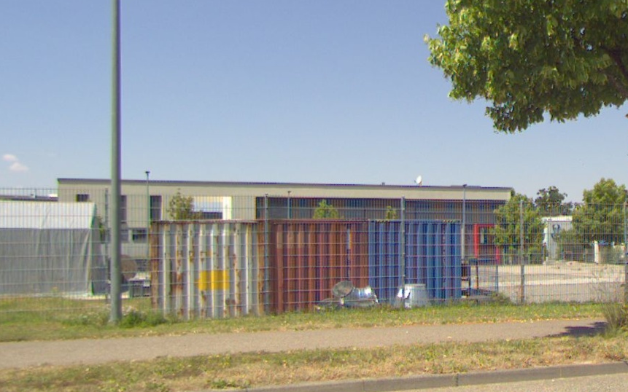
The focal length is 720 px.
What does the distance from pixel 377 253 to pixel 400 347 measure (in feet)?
33.5

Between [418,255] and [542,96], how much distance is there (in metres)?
10.0

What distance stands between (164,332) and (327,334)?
224 cm

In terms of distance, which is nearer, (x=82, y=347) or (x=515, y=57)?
(x=515, y=57)

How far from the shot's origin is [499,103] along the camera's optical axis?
28.3 ft

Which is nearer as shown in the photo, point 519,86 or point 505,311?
point 519,86

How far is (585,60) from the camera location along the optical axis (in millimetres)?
7719

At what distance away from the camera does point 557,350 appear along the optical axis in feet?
23.3

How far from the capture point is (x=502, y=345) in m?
7.31

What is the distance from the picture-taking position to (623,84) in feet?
28.8

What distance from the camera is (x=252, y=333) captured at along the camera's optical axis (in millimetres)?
9993

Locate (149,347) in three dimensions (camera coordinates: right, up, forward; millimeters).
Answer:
(-1800, -1660, 8677)

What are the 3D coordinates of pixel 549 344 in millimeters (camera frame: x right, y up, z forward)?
(2535, -1548, 7435)

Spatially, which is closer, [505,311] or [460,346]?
[460,346]

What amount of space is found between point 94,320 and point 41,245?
25.8 metres

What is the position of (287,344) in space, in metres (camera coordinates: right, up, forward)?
(-0.28, -1.64, 8.46)

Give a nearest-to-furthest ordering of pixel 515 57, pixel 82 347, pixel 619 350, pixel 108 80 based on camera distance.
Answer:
1. pixel 619 350
2. pixel 515 57
3. pixel 82 347
4. pixel 108 80

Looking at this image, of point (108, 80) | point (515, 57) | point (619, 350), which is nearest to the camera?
point (619, 350)

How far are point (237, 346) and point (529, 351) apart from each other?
3.22 m

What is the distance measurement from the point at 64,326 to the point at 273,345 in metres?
3.59

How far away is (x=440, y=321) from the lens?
35.0ft

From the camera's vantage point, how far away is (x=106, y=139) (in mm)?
11514

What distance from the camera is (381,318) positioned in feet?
36.9
